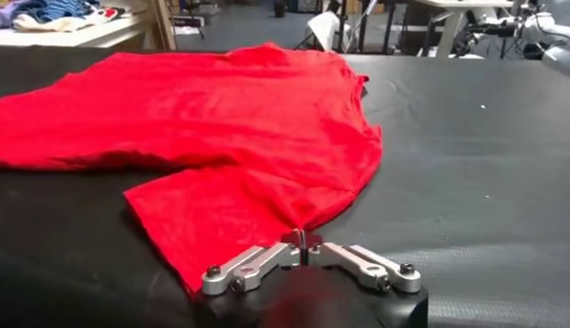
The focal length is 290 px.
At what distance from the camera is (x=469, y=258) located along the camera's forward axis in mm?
205

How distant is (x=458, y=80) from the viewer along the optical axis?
1.336ft

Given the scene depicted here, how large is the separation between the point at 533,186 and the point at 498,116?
0.118m

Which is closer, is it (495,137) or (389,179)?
(389,179)

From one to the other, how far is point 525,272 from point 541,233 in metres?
0.046

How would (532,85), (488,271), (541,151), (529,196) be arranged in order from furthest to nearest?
(532,85) → (541,151) → (529,196) → (488,271)

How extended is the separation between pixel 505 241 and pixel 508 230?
0.012 metres

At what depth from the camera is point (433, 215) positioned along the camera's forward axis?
23.4 centimetres

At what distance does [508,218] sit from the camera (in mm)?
231

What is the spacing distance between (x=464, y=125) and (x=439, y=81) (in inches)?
4.25

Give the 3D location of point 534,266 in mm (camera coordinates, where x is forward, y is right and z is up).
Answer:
(201, 172, -67)

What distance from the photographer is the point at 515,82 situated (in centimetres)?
40.9

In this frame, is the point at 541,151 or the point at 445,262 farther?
the point at 541,151

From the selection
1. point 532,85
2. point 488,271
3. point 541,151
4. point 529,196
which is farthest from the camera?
point 532,85

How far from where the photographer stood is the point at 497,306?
18.0 cm

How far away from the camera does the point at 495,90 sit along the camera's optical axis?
1.275 feet

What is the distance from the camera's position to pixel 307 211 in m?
0.244

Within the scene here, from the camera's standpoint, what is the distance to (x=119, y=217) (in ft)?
0.765

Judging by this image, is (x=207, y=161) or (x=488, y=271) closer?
(x=488, y=271)

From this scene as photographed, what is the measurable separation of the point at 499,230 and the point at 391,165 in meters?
0.098

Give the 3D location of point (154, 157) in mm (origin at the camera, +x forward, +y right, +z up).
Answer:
(269, -122, 11)

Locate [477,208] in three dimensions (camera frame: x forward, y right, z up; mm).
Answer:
(239, 157, -32)

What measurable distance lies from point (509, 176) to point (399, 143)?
0.330 feet
